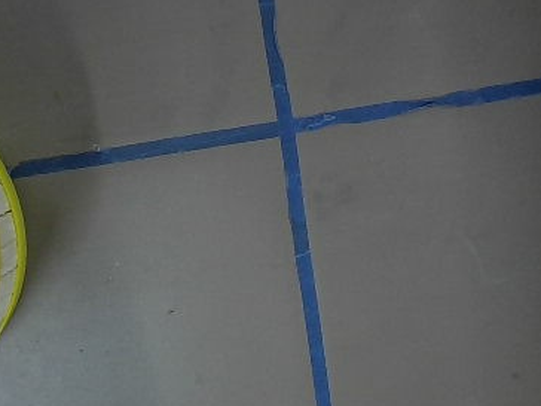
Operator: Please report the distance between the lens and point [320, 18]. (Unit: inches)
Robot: 17.2 in
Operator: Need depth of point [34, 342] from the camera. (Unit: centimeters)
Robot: 45.9 cm
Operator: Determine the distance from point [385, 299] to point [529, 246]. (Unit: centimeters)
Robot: 10.1 cm
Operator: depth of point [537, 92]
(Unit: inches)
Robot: 17.6 in
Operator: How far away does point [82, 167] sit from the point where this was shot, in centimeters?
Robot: 44.4 cm
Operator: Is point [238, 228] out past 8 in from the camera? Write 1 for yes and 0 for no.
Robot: 1
